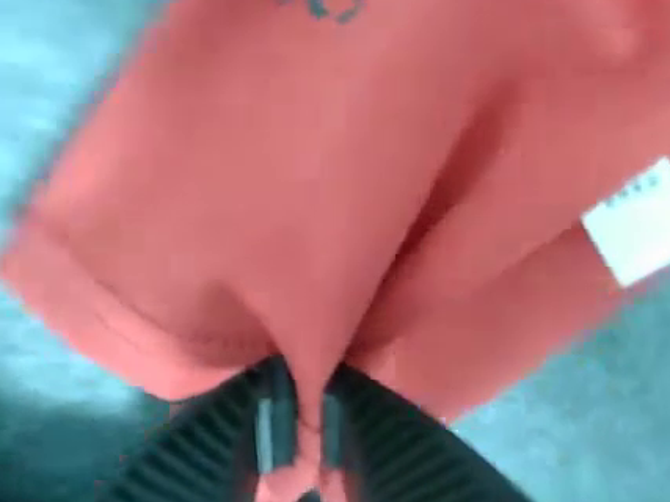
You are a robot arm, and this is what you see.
How long would a straight line from the white tag located at <644, 218> to the surface at <584, 79> be in m? Roughly is fine. Answer in a sentence. A straight line from the white tag located at <644, 218> to the surface at <584, 79> would be 0.03m long.
How long would a straight line from the surface at <270, 109> to the surface at <240, 280> be in m? Roughly is fine. Answer in a sentence. A straight line from the surface at <270, 109> to the surface at <240, 280> would be 0.04m long.
How long would a straight line from the surface at <589, 168> to the surface at <192, 145> be in m? Roughly is fine. Answer in a sentence. A straight line from the surface at <589, 168> to the surface at <192, 145> would be 0.08m long.
How long would a straight line from the surface at <382, 477> to the surface at <212, 410> be in m? Roughly is fine. Answer in a sentence. A straight line from the surface at <382, 477> to the surface at <212, 410> would be 0.03m long.
